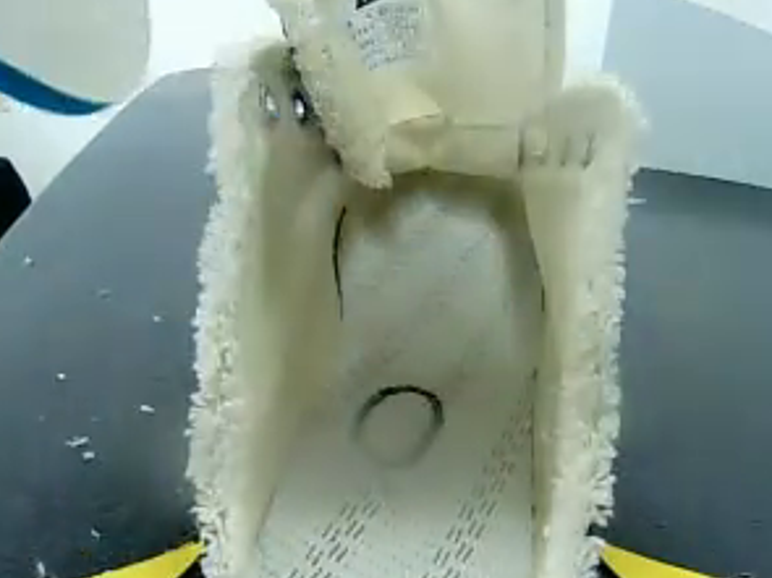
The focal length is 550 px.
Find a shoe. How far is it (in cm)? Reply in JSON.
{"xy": [401, 495], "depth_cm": 12.8}
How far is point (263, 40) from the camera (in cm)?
11.1
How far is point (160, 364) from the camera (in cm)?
17.5
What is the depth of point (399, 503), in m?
0.126
